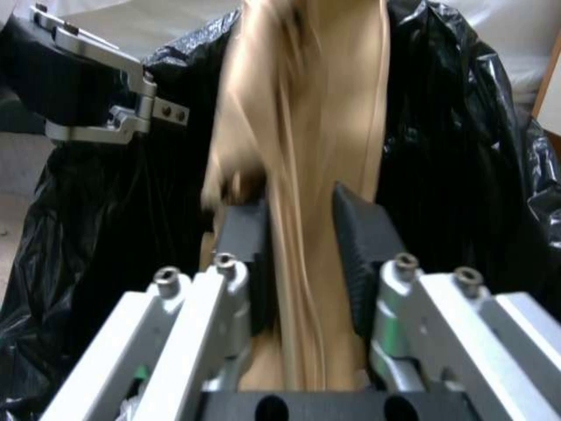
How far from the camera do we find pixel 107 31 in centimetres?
46.9

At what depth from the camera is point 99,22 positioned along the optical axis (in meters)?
0.460

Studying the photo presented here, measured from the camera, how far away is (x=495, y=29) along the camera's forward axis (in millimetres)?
421

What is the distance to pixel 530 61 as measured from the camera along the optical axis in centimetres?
42.9

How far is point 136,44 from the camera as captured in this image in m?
0.482

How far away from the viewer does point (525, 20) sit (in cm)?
41.4

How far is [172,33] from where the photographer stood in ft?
1.520

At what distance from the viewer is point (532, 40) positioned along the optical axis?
1.379 feet
